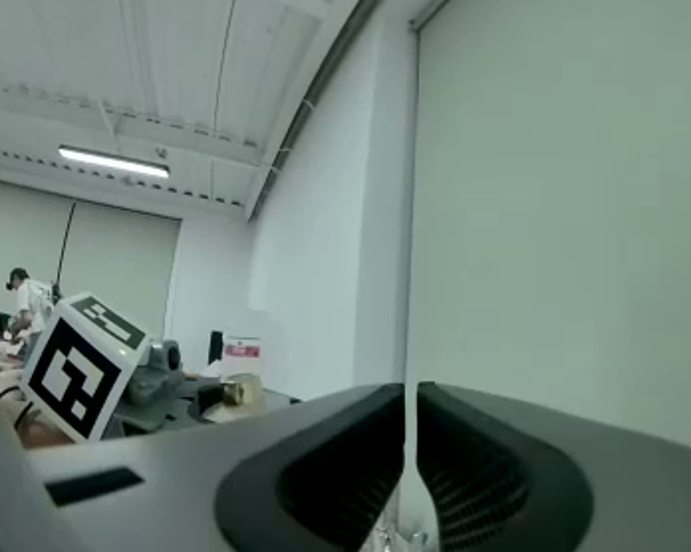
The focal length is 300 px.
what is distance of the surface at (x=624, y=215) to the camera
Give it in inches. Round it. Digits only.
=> 13
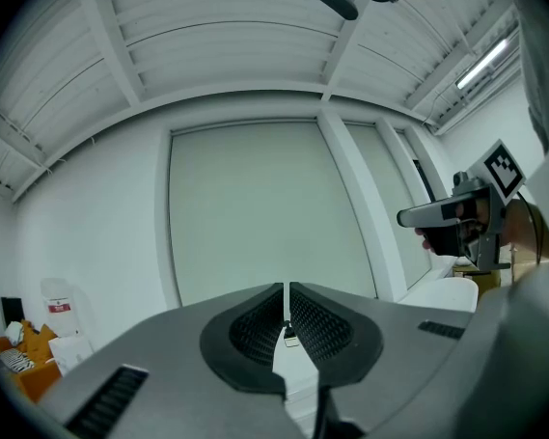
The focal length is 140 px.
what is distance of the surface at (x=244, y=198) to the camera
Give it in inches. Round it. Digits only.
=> 43
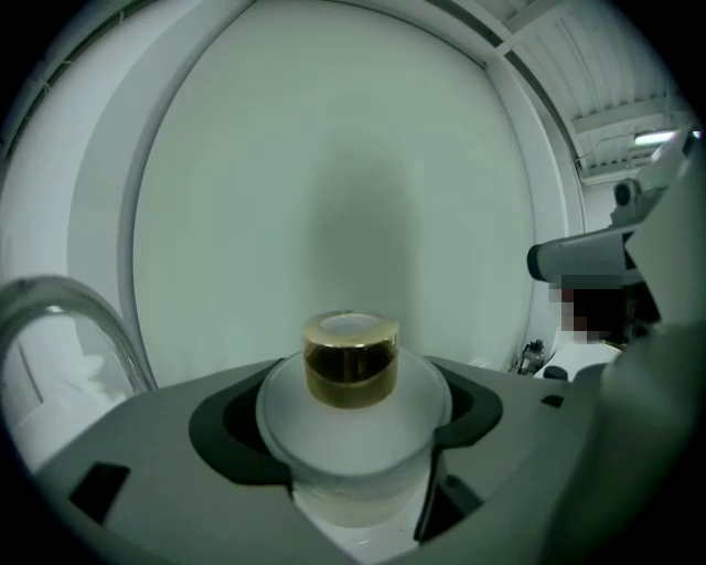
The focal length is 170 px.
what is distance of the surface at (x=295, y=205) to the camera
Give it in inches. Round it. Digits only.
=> 11
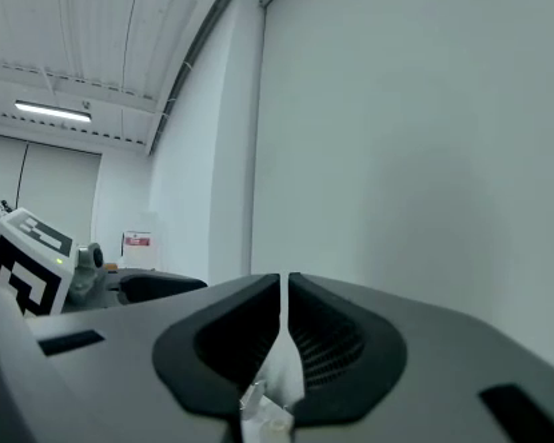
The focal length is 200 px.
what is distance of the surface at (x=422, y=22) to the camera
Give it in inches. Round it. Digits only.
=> 9
